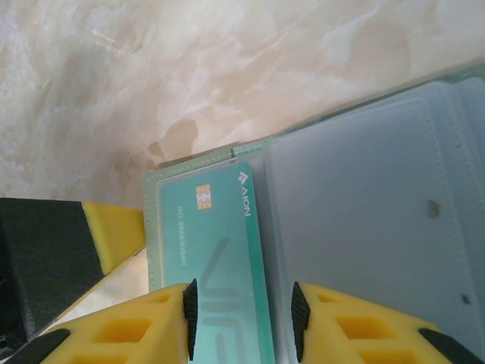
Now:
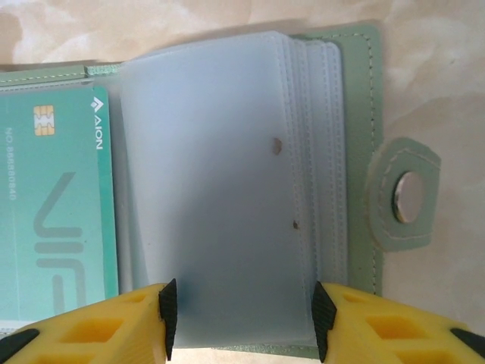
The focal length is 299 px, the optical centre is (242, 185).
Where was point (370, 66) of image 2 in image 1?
out of view
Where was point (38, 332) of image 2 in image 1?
on the gripper
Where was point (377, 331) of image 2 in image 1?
on the gripper
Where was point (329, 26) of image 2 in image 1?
out of view
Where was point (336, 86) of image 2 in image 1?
out of view
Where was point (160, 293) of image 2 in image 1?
on the gripper
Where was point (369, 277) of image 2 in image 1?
out of view
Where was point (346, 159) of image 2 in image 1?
out of view
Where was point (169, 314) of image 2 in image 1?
on the gripper
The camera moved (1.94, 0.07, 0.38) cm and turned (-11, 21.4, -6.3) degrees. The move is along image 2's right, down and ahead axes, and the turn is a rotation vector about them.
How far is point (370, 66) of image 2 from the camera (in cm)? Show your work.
Same point in image 1: out of view, so can't triangulate
Estimated depth ≈ 9.2 cm
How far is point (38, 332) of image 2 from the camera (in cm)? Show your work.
Same point in image 1: it moves with the camera, so can't triangulate
Estimated depth ≈ 6.3 cm
